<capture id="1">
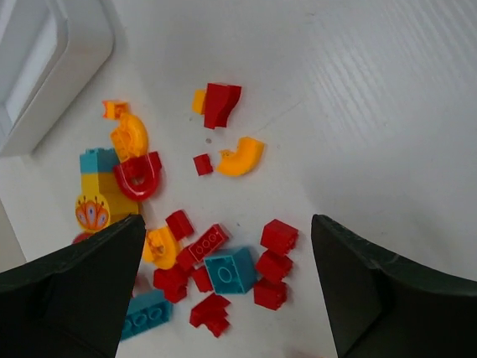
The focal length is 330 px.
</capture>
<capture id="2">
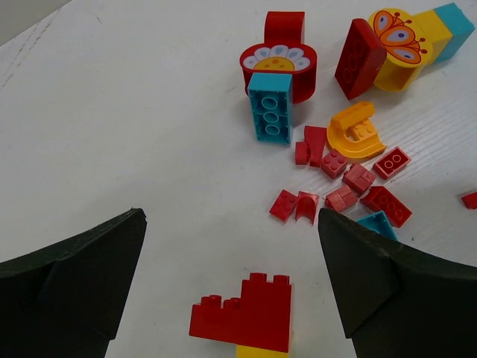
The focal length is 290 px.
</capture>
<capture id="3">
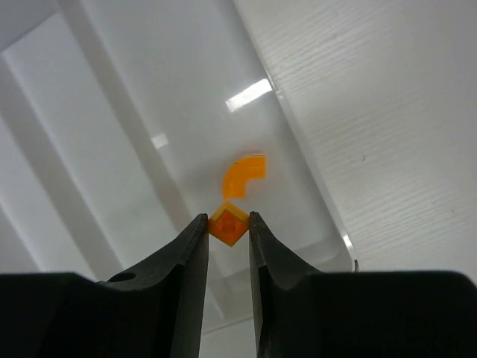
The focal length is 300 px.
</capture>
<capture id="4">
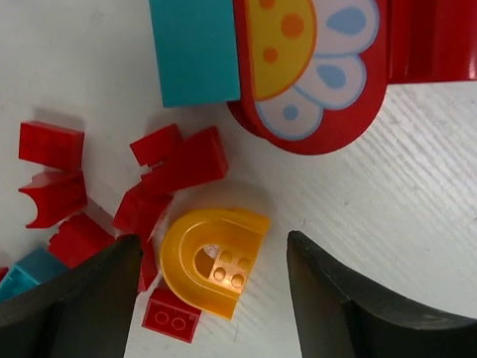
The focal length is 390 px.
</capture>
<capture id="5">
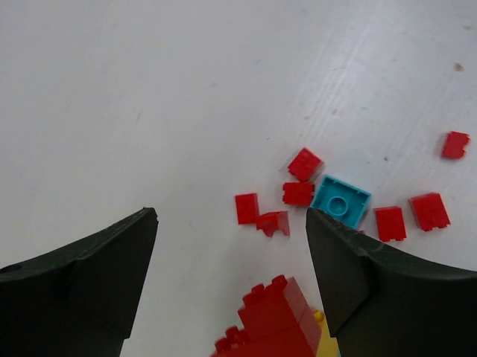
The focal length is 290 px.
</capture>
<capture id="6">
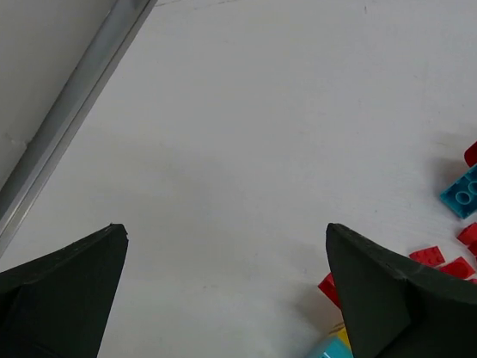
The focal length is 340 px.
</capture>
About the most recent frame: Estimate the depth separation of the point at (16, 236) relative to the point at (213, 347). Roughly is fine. 0.06 m
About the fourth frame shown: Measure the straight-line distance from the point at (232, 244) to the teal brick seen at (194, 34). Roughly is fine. 0.09 m
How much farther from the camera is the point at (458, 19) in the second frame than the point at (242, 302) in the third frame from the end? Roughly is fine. 0.06 m
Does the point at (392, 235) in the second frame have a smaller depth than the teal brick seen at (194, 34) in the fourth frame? no
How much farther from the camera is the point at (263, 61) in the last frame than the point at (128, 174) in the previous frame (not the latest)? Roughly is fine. 0.15 m
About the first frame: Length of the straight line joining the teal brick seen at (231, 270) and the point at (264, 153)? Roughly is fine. 0.09 m
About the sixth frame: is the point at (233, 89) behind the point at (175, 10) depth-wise no
